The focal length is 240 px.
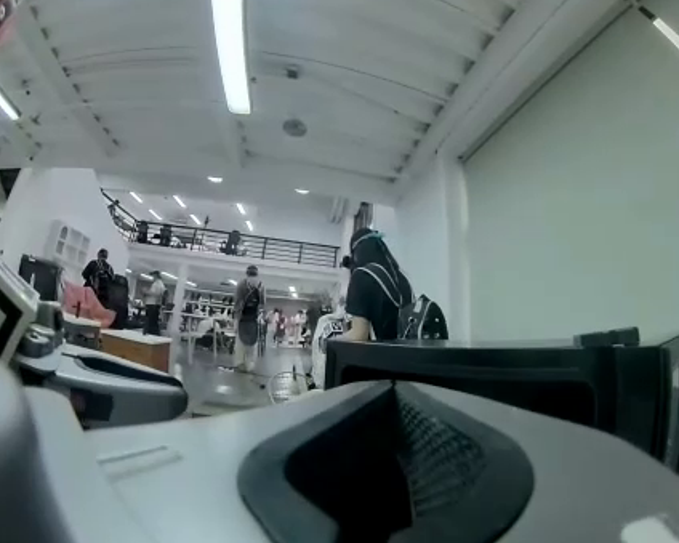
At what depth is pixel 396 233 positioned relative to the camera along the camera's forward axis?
2814mm

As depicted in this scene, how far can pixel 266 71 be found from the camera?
1652 millimetres

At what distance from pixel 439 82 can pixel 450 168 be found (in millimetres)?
743

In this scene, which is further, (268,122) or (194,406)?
(268,122)

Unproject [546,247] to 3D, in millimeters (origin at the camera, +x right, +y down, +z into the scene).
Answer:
(1108, -128, 998)

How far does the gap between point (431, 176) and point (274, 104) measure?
1.625 meters

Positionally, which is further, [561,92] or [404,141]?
[404,141]

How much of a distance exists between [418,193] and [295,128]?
1329mm

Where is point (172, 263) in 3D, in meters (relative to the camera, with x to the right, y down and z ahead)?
(-3.903, -0.162, 5.295)

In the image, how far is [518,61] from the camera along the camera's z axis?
37.15 inches

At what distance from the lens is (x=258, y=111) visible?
209.6 centimetres

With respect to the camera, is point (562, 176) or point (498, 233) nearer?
point (562, 176)

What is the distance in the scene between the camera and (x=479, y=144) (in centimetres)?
164.2

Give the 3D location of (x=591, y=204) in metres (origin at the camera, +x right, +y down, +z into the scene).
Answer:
(1.176, -0.325, 0.734)

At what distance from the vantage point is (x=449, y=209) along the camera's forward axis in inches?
68.29

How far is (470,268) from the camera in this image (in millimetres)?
1656

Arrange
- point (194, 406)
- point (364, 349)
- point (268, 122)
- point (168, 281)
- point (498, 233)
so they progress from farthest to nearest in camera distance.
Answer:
1. point (168, 281)
2. point (268, 122)
3. point (194, 406)
4. point (498, 233)
5. point (364, 349)

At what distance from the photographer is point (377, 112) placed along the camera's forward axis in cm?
195.5

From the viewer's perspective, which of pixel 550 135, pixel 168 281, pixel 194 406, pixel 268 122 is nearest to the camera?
pixel 550 135

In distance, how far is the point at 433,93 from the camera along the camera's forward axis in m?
1.634

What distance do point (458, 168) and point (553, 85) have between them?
1.030 m

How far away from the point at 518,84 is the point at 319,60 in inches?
57.79

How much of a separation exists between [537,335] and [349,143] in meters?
2.434
